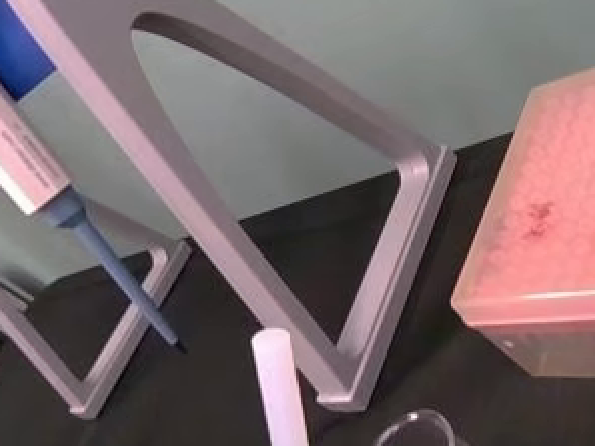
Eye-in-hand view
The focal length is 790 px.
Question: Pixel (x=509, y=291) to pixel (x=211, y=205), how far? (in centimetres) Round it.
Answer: 13

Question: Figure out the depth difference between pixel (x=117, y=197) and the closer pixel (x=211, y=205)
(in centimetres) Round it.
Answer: 94

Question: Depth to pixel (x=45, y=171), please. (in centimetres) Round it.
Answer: 37

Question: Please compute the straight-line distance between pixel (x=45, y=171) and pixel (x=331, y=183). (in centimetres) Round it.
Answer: 68

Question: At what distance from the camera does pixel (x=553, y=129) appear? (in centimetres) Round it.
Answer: 32

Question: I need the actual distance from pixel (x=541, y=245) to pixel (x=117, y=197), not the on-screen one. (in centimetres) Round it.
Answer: 108

